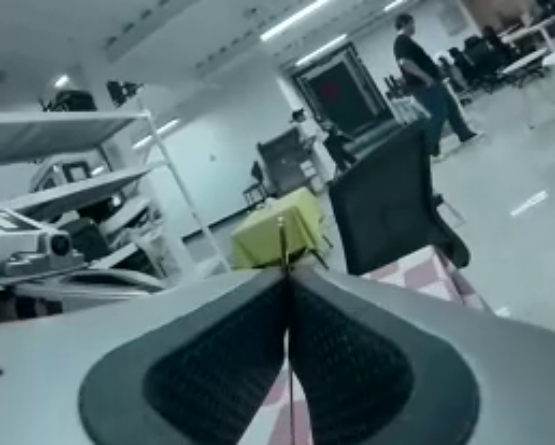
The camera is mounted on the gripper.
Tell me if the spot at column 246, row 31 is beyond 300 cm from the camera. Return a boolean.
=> true
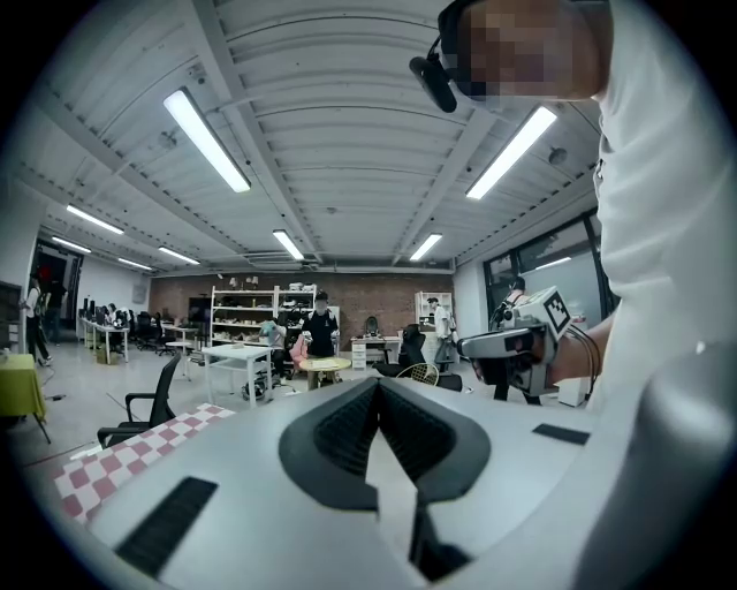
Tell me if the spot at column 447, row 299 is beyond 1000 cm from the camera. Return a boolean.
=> false
